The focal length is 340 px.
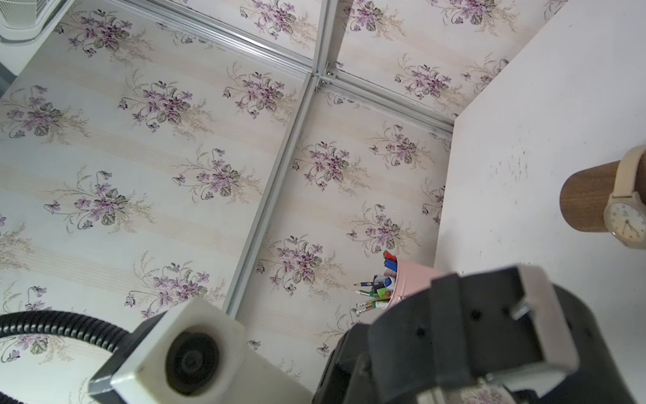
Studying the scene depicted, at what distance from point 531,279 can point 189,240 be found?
751 mm

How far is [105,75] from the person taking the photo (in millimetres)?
816

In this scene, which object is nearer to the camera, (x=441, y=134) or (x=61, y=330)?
(x=61, y=330)

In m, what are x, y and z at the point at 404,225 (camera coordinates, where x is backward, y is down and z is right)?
(-0.811, 0.053, 0.207)

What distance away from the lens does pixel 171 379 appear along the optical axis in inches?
4.92

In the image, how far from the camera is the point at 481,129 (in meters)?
0.662

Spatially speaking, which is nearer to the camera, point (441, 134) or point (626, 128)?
point (626, 128)

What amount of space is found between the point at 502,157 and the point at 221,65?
0.686 metres

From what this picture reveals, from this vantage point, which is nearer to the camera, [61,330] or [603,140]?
[61,330]

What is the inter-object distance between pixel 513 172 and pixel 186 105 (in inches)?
28.12

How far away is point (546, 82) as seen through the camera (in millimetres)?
474

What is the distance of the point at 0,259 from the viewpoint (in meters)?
0.708

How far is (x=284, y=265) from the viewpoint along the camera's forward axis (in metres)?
0.764

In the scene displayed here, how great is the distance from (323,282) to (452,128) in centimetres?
50.3

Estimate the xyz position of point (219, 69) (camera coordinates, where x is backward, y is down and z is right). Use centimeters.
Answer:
(-85.7, -30.4, -24.3)

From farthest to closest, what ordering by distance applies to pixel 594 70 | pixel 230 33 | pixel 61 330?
pixel 230 33 > pixel 594 70 > pixel 61 330

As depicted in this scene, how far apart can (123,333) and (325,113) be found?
779mm

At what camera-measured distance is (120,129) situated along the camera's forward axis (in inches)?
31.10

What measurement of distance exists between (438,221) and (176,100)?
0.676m

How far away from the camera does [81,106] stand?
791 millimetres

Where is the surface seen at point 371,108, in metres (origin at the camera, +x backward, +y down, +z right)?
(-0.881, -0.235, 0.137)

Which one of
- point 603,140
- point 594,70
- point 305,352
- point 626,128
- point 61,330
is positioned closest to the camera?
point 61,330

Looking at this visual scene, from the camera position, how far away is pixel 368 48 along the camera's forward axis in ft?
2.493
